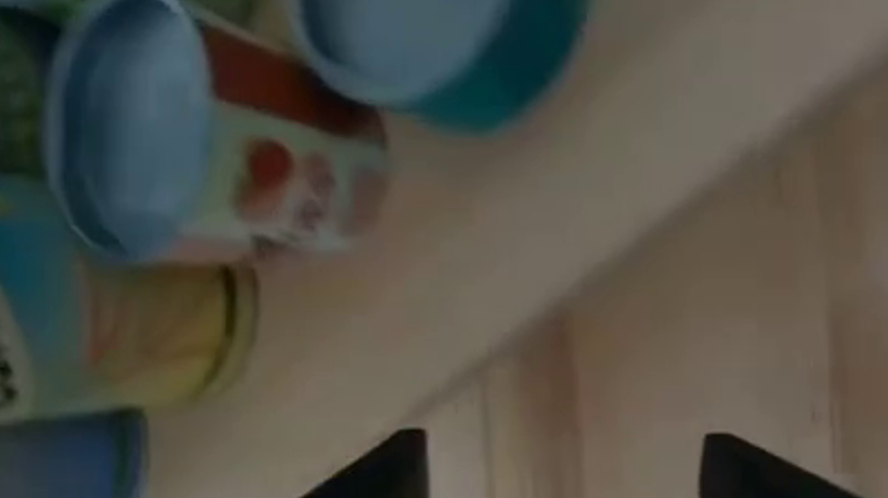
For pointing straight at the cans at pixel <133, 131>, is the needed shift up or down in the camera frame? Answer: Up.
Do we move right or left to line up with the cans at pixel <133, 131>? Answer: Left.
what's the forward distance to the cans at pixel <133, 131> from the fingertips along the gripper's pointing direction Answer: About 79 mm.
